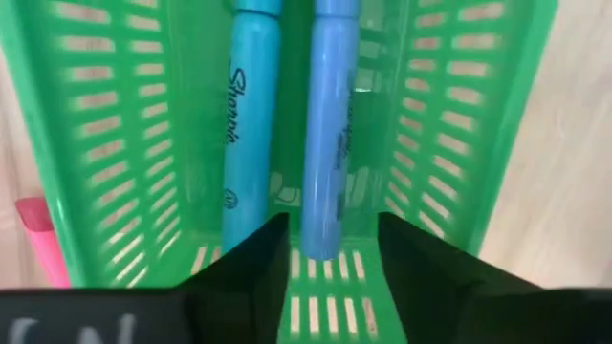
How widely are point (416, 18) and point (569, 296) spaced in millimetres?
105

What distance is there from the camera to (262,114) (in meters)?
0.103

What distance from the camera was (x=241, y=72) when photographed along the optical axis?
98 millimetres

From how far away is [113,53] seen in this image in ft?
0.280

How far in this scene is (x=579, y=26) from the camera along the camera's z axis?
0.122 metres

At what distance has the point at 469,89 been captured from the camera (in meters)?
0.085

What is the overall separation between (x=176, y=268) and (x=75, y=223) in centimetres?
5.2

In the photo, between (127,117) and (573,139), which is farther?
(573,139)

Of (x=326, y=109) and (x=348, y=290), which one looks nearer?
(x=326, y=109)

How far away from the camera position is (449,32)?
0.306ft

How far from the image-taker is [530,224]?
0.155 m

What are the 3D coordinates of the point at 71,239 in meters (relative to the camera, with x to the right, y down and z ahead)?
(-0.060, 0.016, 0.078)

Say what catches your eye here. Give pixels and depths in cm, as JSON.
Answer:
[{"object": "pink marker", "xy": [39, 238], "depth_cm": 13.8}, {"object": "blue marker", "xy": [329, 124], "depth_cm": 10.4}, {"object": "teal marker", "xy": [251, 124], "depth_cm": 10.2}, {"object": "bench", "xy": [574, 172], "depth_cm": 14.5}, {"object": "green tray", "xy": [114, 143], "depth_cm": 8.9}]

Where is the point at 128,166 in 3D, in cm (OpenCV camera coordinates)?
(-5.6, -0.3, 9.5)

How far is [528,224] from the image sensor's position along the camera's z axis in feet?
0.507

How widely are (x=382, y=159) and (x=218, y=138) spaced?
0.232 feet

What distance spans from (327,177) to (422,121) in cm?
3.9

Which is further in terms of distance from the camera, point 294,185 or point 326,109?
point 294,185
